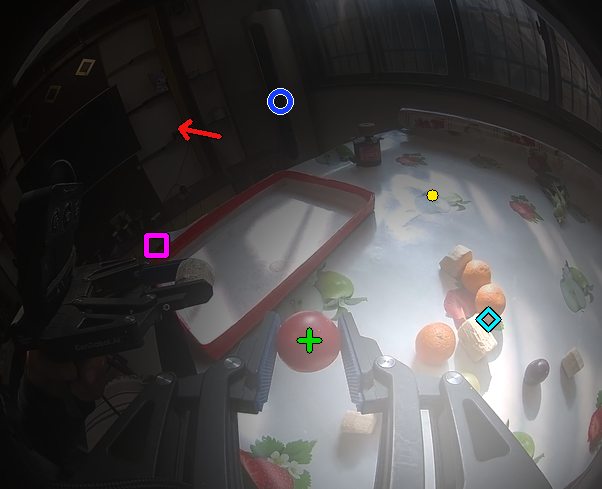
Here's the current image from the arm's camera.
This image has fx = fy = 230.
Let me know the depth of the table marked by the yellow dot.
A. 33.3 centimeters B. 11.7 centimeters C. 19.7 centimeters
A
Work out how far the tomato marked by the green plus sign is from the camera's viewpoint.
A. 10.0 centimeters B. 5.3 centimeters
A
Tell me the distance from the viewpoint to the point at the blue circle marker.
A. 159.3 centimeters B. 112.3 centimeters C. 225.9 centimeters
A
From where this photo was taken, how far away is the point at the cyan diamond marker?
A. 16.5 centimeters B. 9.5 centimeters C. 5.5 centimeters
A
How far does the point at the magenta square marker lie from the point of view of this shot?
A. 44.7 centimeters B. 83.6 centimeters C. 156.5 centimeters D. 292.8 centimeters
C
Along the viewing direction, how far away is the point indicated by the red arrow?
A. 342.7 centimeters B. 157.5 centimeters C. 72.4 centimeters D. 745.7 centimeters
B
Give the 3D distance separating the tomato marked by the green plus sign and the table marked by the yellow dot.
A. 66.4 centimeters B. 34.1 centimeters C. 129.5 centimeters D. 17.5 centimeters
B
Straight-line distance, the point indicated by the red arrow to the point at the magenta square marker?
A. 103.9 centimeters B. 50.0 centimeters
A
